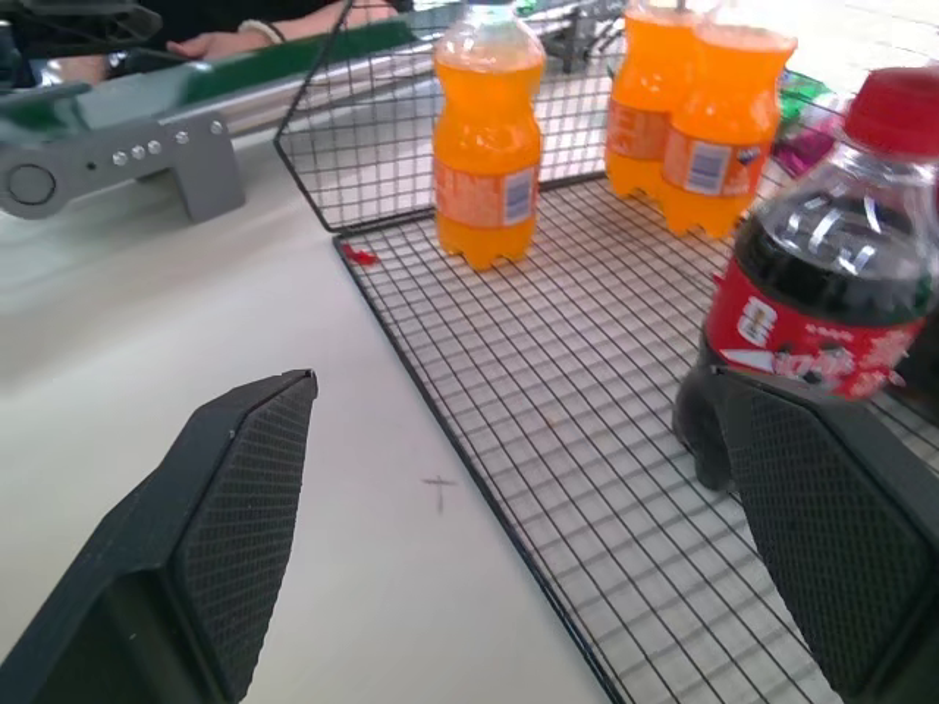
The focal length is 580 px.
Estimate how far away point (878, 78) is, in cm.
15.6
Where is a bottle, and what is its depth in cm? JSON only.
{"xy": [487, 57], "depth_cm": 28.5}
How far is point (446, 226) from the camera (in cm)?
34.3
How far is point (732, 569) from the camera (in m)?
0.215
